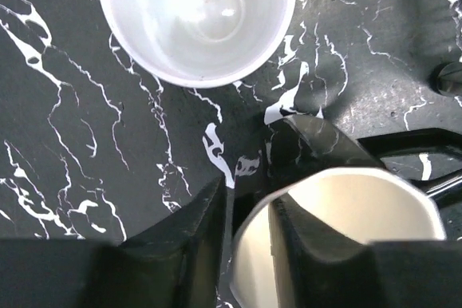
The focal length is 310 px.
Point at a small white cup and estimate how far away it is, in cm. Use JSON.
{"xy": [201, 18], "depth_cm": 18.7}
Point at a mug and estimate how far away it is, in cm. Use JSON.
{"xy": [348, 191], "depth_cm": 15.8}
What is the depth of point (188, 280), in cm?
6.7
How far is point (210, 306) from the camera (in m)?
0.102
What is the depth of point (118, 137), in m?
0.216
